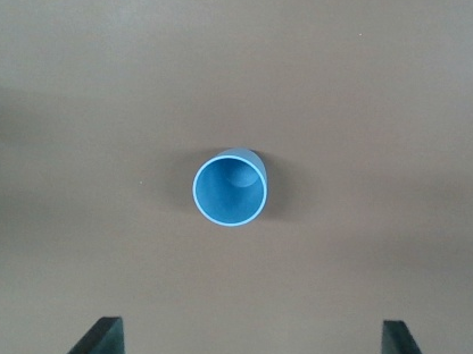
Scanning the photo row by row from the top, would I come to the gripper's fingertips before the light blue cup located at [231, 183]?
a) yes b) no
b)
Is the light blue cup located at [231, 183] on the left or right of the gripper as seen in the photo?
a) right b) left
b)
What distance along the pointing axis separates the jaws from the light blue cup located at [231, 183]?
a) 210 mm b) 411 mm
b)
